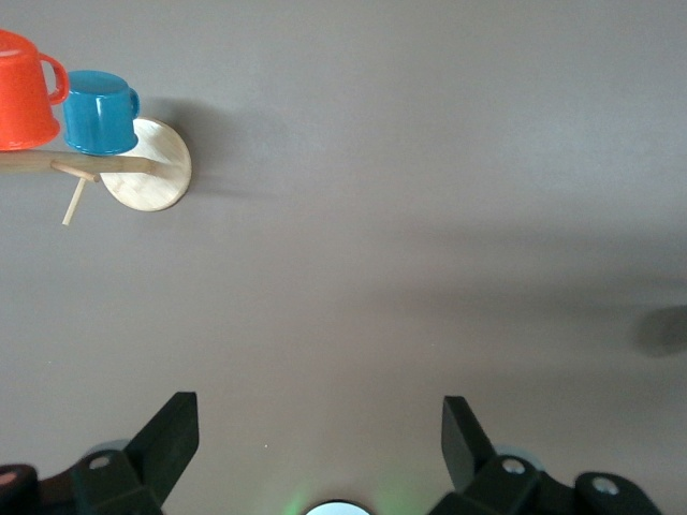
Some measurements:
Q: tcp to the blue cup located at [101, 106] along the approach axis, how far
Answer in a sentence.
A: Ignoring sideways offset, the blue cup located at [101, 106] is ahead of the fingertips along the tool axis by 28.9 cm.
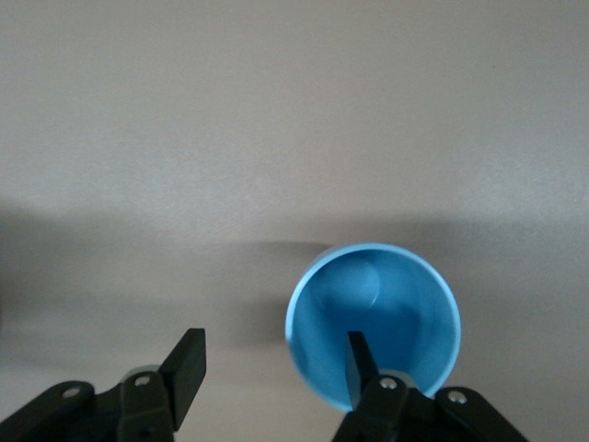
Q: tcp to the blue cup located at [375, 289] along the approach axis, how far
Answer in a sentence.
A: Ignoring sideways offset, the blue cup located at [375, 289] is ahead of the fingertips along the tool axis by 10.0 cm.
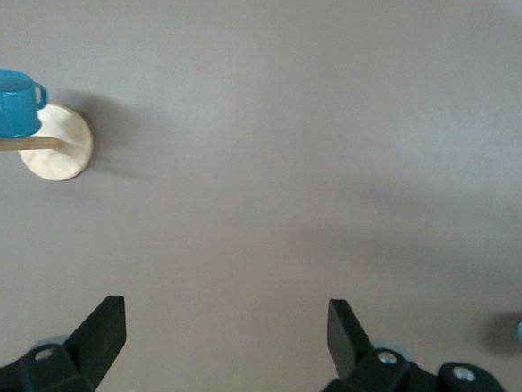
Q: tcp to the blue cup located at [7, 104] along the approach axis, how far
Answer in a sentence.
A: Ignoring sideways offset, the blue cup located at [7, 104] is ahead of the fingertips along the tool axis by 28.9 cm.
